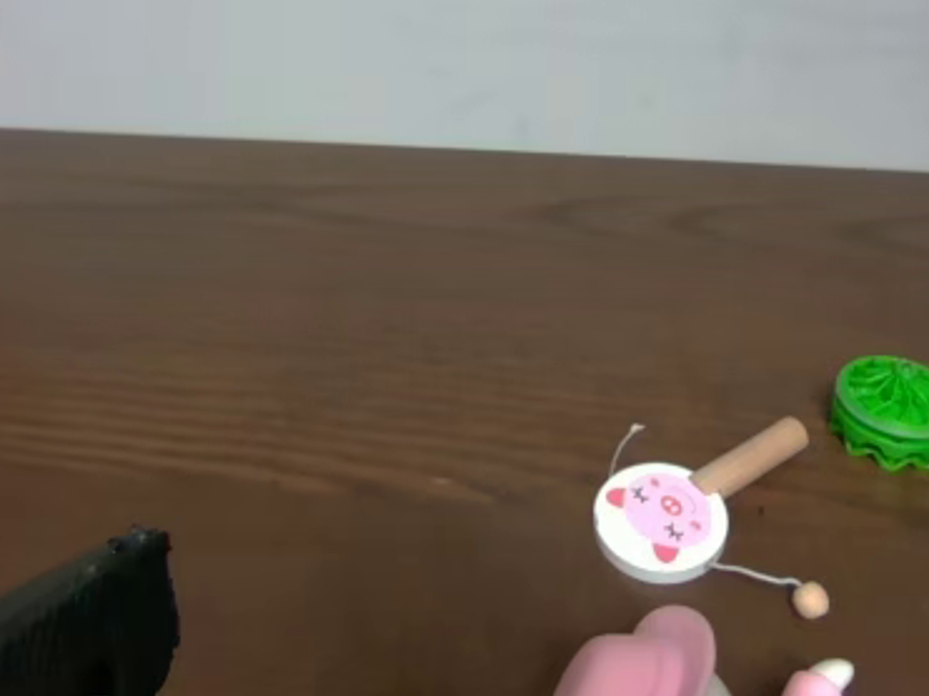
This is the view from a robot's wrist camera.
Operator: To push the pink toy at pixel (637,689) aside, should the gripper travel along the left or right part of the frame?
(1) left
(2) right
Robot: 2
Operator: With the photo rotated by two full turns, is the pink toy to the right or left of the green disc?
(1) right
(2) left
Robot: 2
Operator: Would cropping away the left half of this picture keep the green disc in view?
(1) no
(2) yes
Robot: 2
